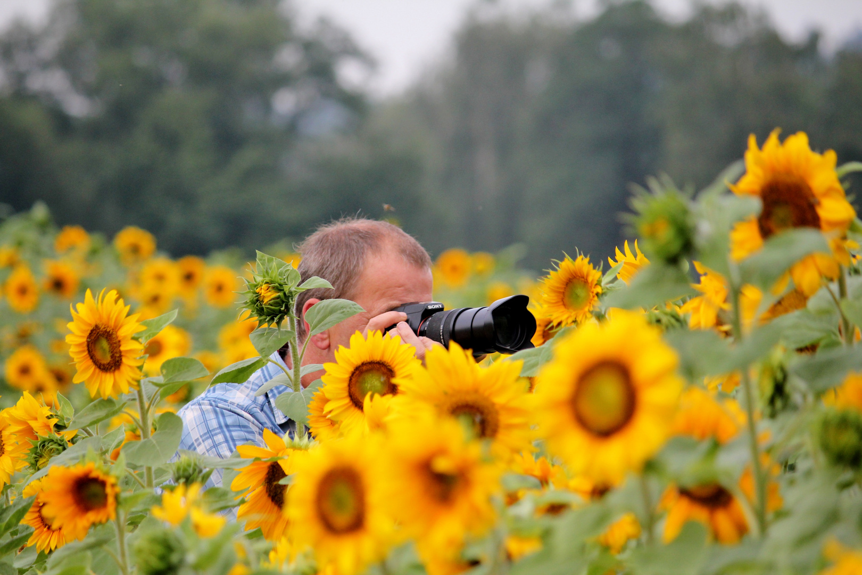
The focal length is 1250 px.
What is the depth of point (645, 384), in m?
1.092
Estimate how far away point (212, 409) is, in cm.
200.1
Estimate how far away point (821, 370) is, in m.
1.183
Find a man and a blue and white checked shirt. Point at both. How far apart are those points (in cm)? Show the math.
Man: pixel (355, 278), depth ≈ 213.3 cm
Blue and white checked shirt: pixel (233, 417), depth ≈ 200.8 cm
Offset in the image plane ≈ 29.3 cm
Depth offset = 213.3 − 200.8 = 12.5 cm
Total distance = √(offset in the image plane² + depth offset²) = √(29.3² + 12.5²) = 31.9 cm
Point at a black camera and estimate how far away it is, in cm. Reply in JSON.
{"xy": [475, 325], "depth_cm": 178.1}
